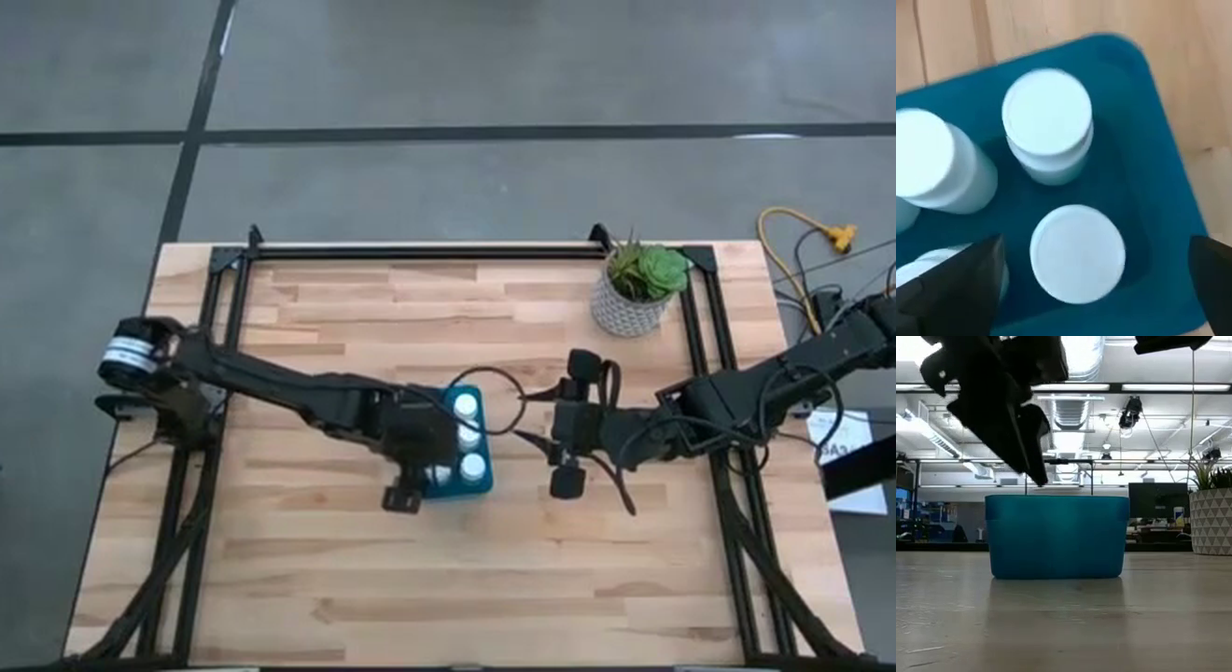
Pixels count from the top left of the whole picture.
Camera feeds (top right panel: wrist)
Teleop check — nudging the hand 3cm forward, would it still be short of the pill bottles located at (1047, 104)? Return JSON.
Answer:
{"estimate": true}
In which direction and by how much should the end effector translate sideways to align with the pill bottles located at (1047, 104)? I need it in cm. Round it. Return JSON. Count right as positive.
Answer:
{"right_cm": -2}
